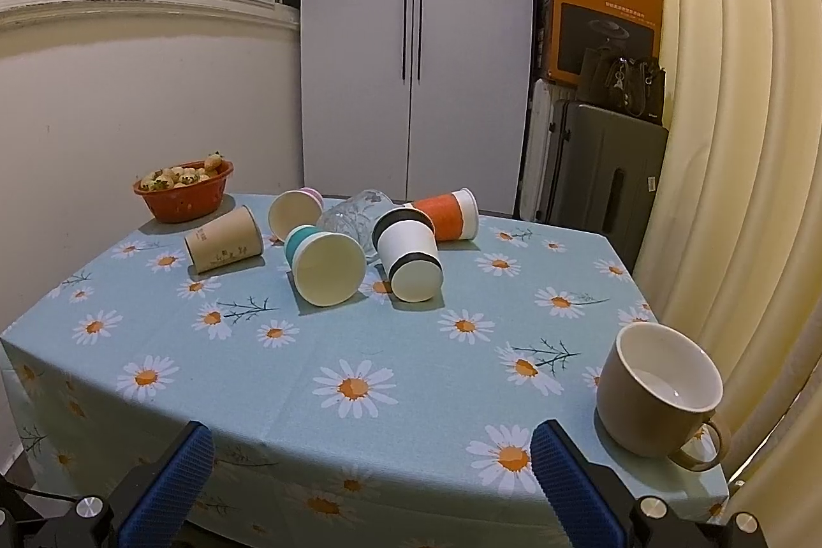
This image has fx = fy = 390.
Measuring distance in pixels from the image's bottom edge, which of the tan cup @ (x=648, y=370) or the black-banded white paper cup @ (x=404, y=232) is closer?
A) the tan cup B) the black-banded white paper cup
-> A
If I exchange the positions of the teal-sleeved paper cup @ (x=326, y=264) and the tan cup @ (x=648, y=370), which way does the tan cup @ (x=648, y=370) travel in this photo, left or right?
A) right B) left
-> B
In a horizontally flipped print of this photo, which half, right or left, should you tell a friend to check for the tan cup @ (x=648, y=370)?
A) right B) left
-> B
